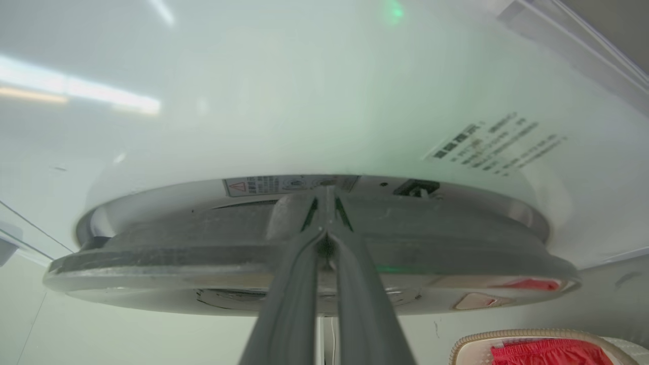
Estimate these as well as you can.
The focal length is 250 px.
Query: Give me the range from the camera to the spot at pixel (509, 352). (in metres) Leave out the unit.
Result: 0.432
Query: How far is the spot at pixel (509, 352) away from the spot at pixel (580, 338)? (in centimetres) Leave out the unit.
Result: 14.7
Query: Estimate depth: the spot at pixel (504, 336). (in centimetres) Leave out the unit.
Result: 40.1
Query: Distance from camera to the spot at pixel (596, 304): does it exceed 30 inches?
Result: No.
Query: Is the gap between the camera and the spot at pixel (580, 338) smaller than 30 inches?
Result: Yes.
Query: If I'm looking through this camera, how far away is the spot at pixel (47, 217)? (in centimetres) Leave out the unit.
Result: 15.4
